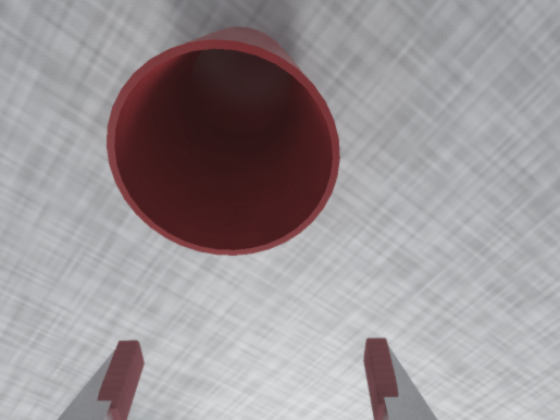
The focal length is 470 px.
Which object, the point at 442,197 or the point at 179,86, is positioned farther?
the point at 442,197

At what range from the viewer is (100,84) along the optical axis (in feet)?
0.94

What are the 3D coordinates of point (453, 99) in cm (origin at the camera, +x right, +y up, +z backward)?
(10.8, 6.8, -29.3)

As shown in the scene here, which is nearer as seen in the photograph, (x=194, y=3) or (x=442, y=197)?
(x=194, y=3)

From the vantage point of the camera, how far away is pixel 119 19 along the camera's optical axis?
26.9 centimetres

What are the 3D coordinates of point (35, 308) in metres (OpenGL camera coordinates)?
(-0.189, -0.077, -0.372)

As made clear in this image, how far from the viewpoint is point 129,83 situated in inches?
6.84

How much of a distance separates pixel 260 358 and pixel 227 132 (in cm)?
20.6

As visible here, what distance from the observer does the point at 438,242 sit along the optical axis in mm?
345

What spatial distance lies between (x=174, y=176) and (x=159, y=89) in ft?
0.13

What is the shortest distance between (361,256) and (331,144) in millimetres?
179

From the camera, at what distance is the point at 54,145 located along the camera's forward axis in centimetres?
30.6

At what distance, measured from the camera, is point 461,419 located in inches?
17.68

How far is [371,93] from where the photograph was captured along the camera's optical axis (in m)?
0.29

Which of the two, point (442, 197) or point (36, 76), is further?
point (442, 197)

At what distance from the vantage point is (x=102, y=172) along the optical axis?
0.32 m

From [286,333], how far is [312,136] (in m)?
0.21
